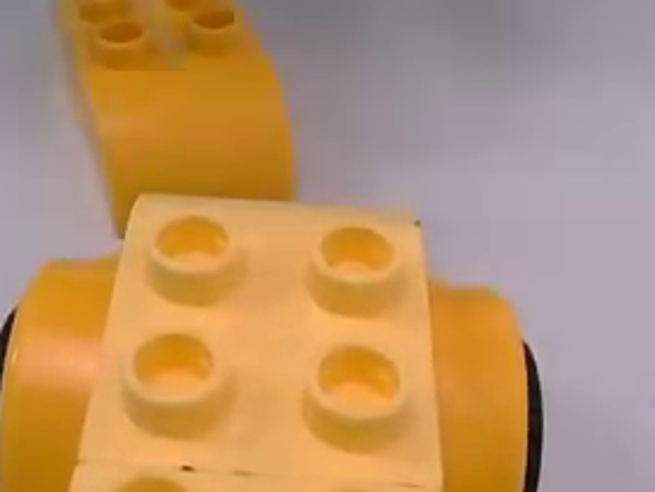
Q1. Kindly provide the distance between the spot at pixel (417, 36) and the spot at pixel (126, 315). Use metres. Leave out the unit.
A1. 0.131

Q2. How far is the spot at pixel (60, 358) from the spot at pixel (630, 112)? Use metres. Leave out the unit.
A2. 0.132

Q3. What is the depth value of the spot at pixel (632, 247)? Use metres. Leave out the unit.
A3. 0.158

